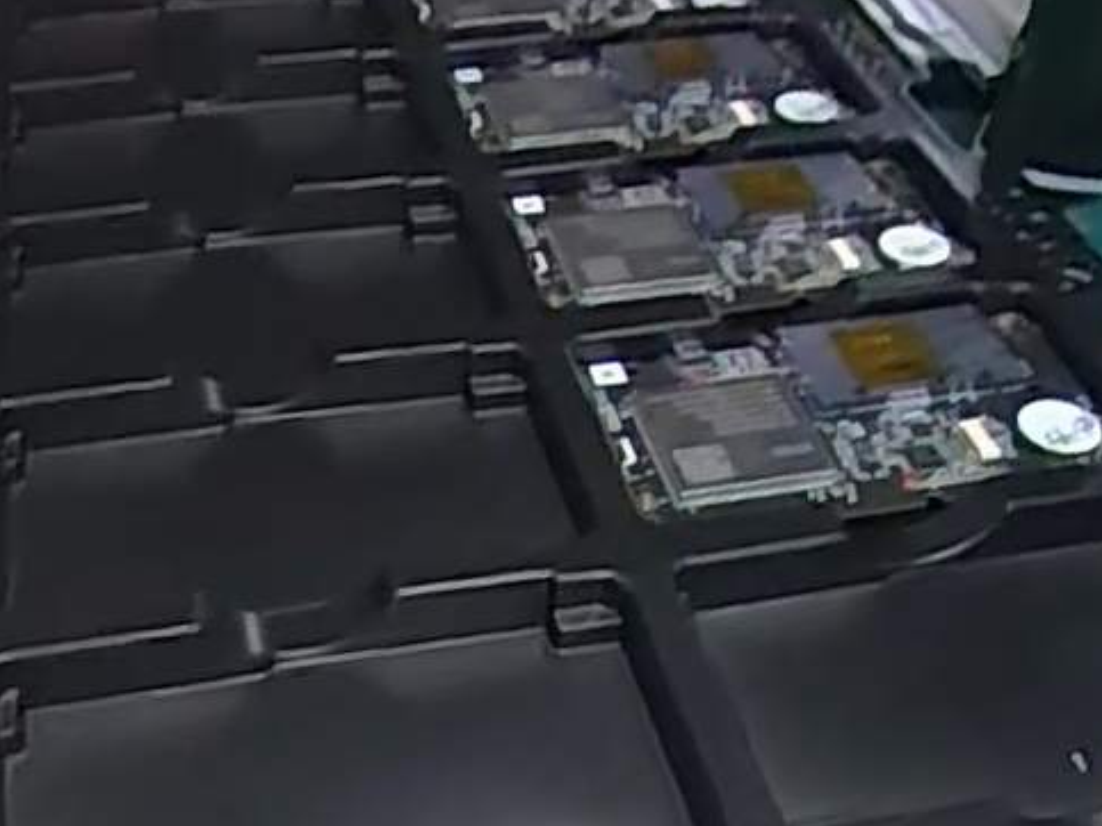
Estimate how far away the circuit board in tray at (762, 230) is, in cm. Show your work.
Endpoints: (529, 266), (942, 227)
Physical size ≈ 12.1 cm
Size in the image = √((942 − 529)² + (266 − 227)²) = 415 px
Focal length ≈ 1440 px
Distance from the camera = focal length × physical size / size in the image = 1440 × 12.1 / 415 = 42.0 cm
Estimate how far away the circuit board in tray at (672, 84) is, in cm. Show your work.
Endpoints: (469, 130), (830, 89)
Physical size ≈ 12.2 cm
Size in the image = √((830 − 469)² + (130 − 89)²) = 363 px
Distance from the camera = focal length × physical size / size in the image = 1440 × 12.2 / 363 = 48.4 cm
